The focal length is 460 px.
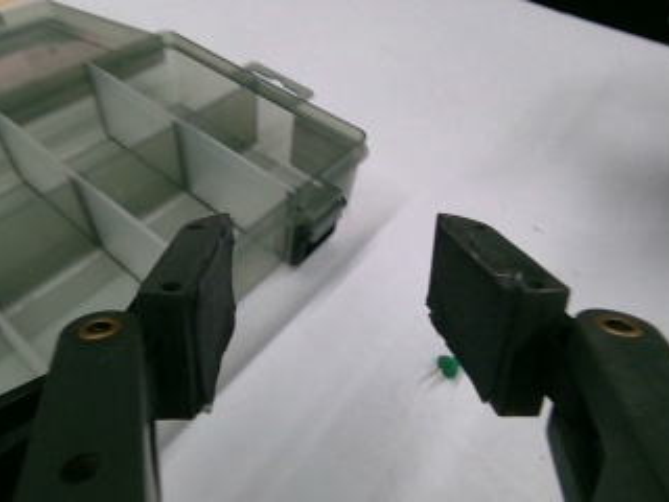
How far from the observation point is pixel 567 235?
235 mm

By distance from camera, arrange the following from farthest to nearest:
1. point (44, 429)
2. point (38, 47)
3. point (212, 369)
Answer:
point (38, 47)
point (212, 369)
point (44, 429)

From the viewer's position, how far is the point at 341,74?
304 millimetres

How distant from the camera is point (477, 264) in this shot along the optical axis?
0.086 meters

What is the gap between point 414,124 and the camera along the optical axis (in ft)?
0.911

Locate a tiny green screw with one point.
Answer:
[446, 367]

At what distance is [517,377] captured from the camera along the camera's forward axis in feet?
0.271

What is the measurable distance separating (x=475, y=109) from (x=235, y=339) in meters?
0.219

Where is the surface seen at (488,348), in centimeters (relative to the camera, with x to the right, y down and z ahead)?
(2.8, 1.8, 8.5)

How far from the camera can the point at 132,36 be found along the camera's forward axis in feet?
0.864

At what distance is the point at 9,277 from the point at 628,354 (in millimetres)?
184

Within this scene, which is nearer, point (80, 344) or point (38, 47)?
point (80, 344)

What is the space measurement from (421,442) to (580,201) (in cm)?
16.7

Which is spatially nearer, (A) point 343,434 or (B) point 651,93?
(A) point 343,434

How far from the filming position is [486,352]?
86mm

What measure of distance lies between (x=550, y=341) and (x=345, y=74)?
0.264 meters

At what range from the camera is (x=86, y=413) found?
0.178ft

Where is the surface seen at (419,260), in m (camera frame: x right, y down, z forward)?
(0.038, 0.004, 0.211)

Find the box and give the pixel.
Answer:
[72,166]
